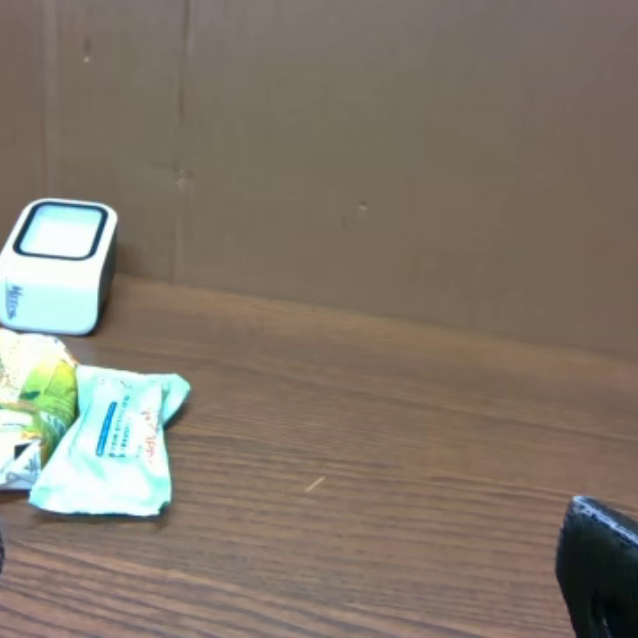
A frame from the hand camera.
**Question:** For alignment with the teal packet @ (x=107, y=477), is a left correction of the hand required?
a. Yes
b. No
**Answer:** a

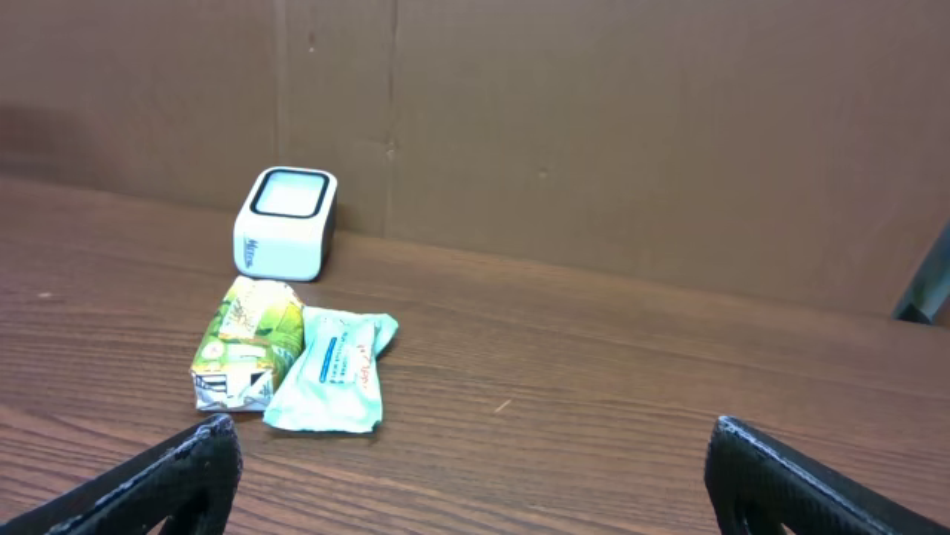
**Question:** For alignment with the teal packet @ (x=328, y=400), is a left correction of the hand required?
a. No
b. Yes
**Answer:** b

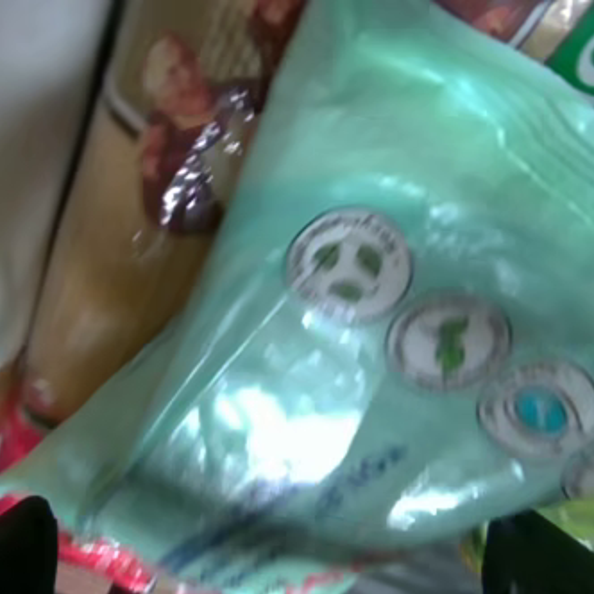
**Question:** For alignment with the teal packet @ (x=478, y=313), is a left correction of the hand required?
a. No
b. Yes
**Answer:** a

